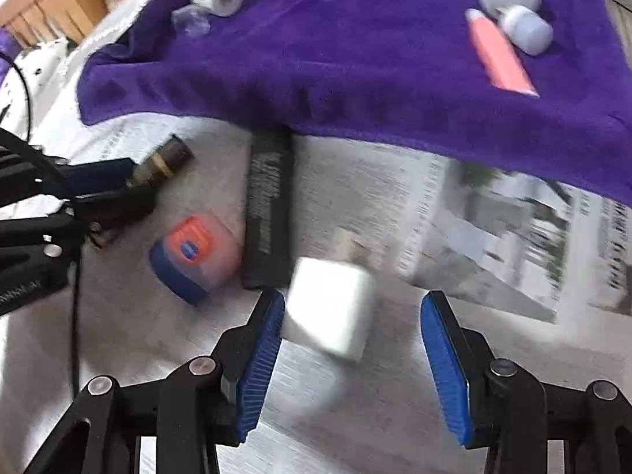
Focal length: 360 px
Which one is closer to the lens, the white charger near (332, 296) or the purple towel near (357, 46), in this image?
The white charger.
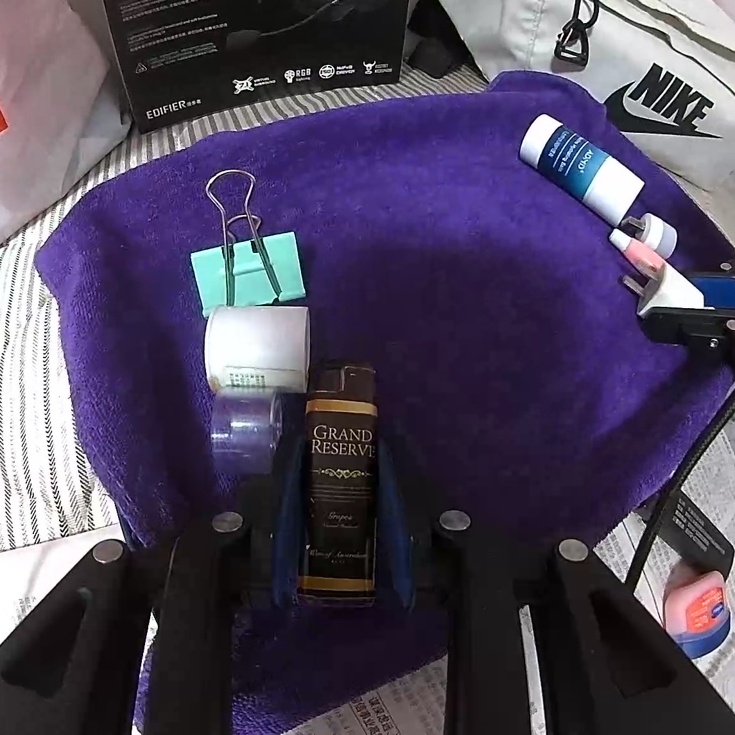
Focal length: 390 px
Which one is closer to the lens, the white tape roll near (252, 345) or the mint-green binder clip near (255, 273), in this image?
The white tape roll.
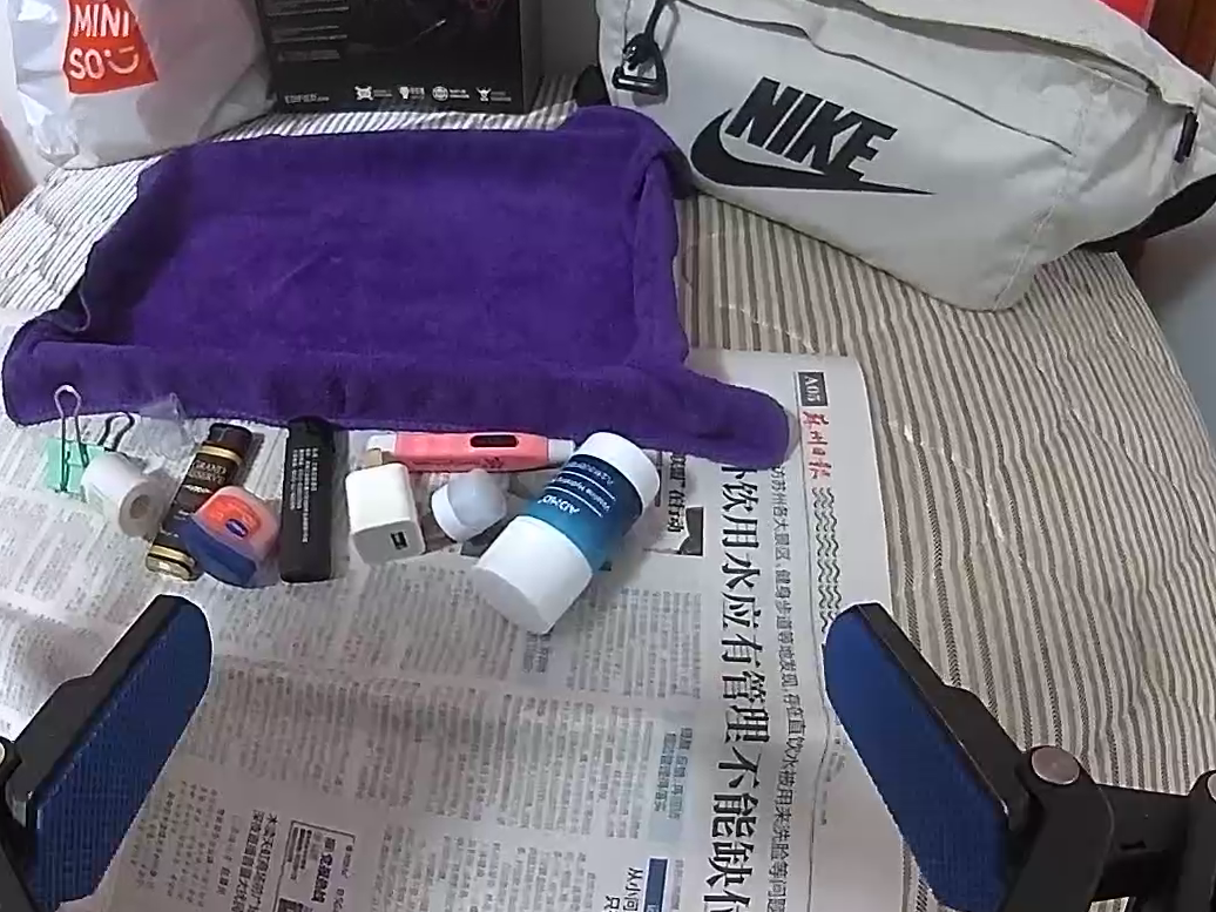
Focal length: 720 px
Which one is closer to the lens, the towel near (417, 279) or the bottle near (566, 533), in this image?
The bottle.
